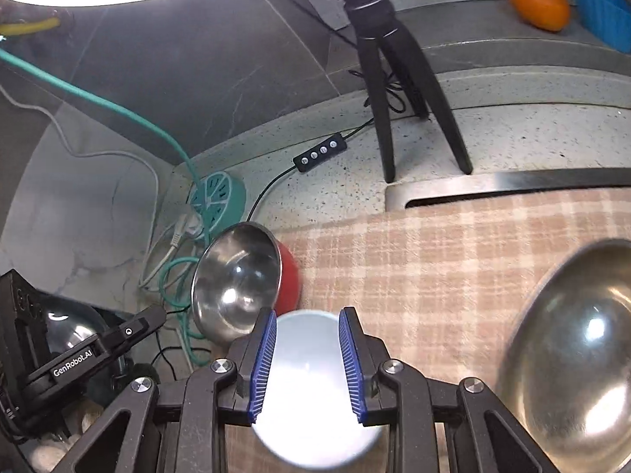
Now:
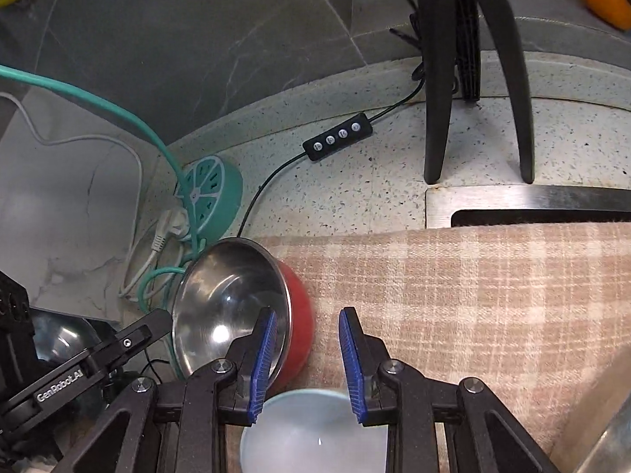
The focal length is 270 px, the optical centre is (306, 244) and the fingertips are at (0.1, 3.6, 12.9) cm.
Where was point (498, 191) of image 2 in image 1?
[441, 183]
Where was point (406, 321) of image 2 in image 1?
[368, 277]
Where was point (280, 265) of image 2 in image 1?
[278, 242]
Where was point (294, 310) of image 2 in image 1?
[285, 277]
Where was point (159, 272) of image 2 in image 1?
[178, 261]
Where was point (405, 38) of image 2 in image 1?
[361, 76]
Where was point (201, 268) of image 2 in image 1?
[218, 244]
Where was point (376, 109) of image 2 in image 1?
[349, 129]
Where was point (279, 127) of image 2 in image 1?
[274, 147]
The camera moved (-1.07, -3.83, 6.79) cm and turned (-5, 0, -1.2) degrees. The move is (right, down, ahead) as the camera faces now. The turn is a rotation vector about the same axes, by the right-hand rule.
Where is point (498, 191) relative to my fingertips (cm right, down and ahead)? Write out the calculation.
Same point in image 1: (441, 183)
Lens distortion: too large to triangulate
Estimated depth ≈ 16.5 cm
Right of the camera ≈ 14.7 cm
Down from the camera ≈ -4.1 cm
Offset = (right, down, depth) - fingertips = (14.7, -4.1, 16.5) - (0.1, 3.6, 12.9) = (14.6, -7.7, 3.6) cm
Would the fingertips close on that exact spot? no
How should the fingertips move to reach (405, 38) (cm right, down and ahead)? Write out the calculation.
Same point in image 1: (361, 76)
Lens distortion: too large to triangulate
Estimated depth ≈ 12.6 cm
Right of the camera ≈ 6.4 cm
Down from the camera ≈ -13.2 cm
Offset = (right, down, depth) - fingertips = (6.4, -13.2, 12.6) - (0.1, 3.6, 12.9) = (6.3, -16.8, -0.3) cm
Would the fingertips close on that exact spot? no
